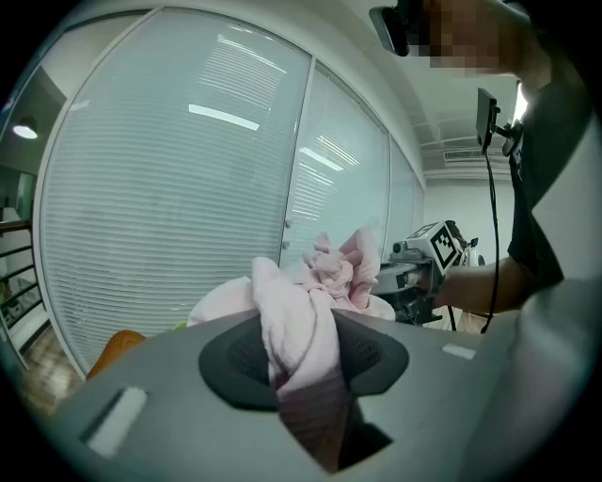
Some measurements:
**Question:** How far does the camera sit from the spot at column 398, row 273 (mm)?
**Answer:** Around 168 mm.

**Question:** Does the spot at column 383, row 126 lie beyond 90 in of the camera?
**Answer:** No

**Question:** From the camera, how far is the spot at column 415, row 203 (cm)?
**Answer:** Maybe 196.6 cm.

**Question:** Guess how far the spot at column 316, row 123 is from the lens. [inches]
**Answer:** Somewhere near 28.1 in.

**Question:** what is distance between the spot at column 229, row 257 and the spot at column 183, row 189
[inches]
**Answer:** It's about 12.5 in.

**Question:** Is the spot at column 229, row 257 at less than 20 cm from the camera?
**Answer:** No

